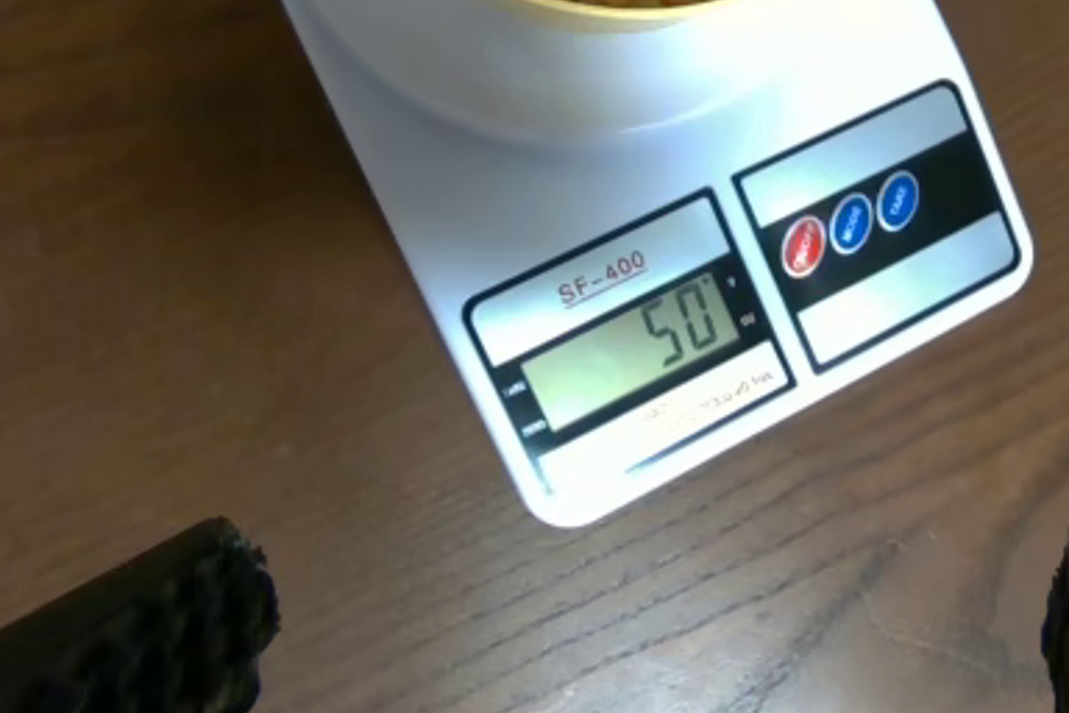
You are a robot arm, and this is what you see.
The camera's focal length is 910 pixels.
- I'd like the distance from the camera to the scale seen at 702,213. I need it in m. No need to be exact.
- 0.23 m
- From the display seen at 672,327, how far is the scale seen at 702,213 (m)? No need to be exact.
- 0.03 m
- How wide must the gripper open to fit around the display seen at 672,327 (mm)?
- 18 mm
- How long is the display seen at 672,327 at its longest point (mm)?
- 51 mm
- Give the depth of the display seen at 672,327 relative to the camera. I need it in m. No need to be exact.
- 0.22 m
